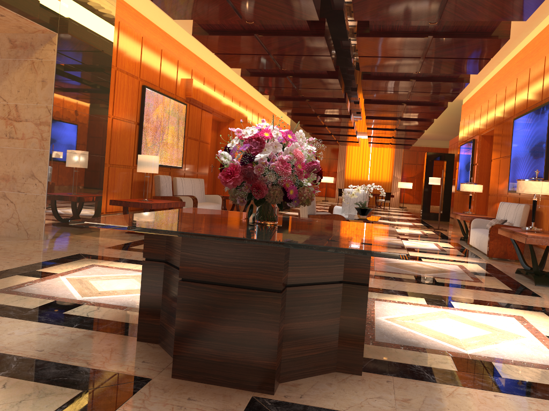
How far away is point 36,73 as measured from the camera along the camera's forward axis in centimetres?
633

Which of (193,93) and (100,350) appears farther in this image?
(193,93)

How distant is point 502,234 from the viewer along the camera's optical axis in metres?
6.47

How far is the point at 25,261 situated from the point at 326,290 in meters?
3.65

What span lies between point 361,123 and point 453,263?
1698 centimetres

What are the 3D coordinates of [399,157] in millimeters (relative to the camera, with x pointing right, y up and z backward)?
(7579, 1787, -28762)

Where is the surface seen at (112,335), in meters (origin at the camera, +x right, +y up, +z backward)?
(-0.98, -0.91, -2.88)

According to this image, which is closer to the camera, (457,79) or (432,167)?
(457,79)

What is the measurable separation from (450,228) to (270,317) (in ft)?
42.7

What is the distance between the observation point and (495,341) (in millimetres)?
3344

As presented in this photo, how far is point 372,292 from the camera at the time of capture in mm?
4592

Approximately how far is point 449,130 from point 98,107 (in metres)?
19.9

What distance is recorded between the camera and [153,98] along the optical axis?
29.6 ft

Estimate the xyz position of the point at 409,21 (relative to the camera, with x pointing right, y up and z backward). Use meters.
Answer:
(1.88, 2.31, -6.62)

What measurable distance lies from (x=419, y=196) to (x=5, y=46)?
25.6 metres

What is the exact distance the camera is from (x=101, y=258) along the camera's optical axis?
5301 mm

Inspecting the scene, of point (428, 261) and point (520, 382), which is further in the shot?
point (428, 261)

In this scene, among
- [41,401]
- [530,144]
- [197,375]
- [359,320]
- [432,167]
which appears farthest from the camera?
[432,167]

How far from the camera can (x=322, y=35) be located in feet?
23.9

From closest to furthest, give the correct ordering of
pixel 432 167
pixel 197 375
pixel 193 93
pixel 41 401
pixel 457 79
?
pixel 41 401
pixel 197 375
pixel 457 79
pixel 193 93
pixel 432 167

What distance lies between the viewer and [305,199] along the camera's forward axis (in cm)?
278

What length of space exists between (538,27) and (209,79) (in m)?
7.32

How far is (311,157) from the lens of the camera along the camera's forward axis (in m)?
2.82
